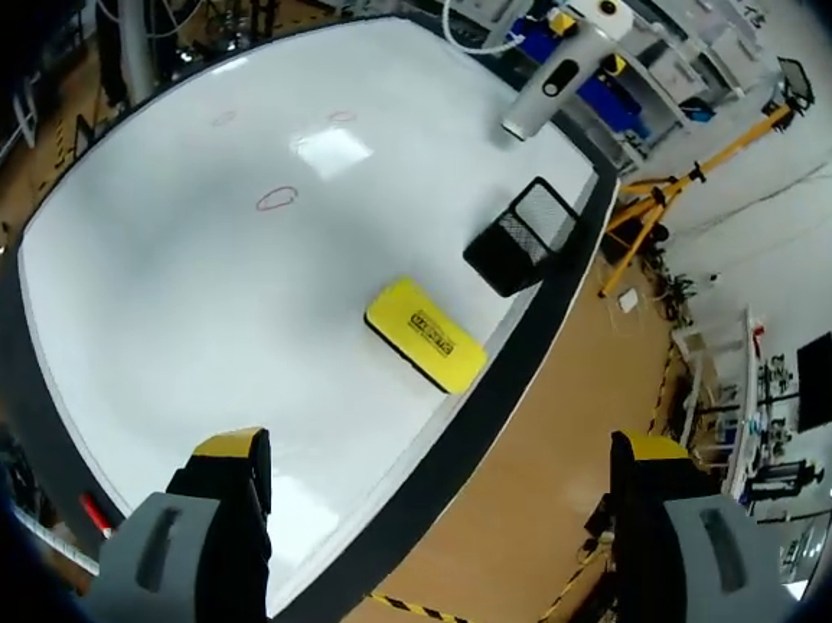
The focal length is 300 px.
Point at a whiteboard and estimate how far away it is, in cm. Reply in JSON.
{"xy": [208, 257], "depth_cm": 21.7}
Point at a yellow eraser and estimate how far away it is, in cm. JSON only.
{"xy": [403, 315], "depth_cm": 25.2}
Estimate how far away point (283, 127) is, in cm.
28.2
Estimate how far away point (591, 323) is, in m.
1.548
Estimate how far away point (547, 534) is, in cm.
108.4
